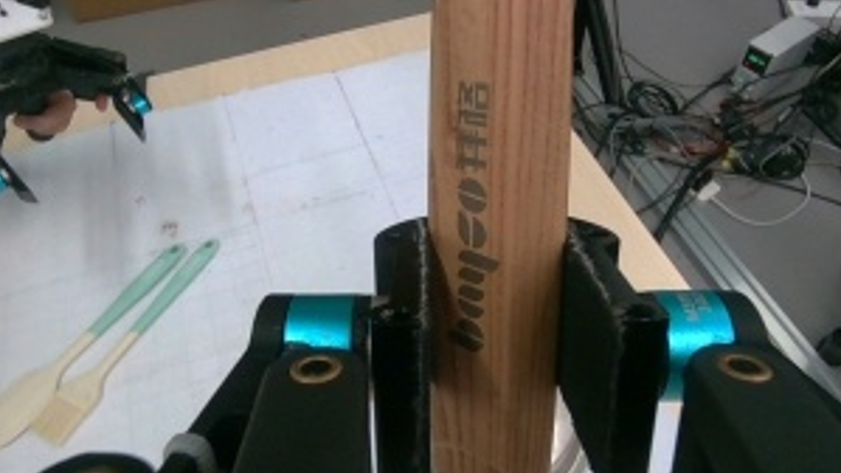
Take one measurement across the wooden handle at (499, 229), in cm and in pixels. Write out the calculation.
Actual span ≈ 2.0 cm
Opposite edges: (433, 228), (565, 231)
Span in the image = sqrt((565 - 433)^2 + (231 - 228)^2) = 132 px
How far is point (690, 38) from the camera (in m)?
1.745
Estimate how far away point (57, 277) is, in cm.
54.0
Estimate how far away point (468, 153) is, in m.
0.088
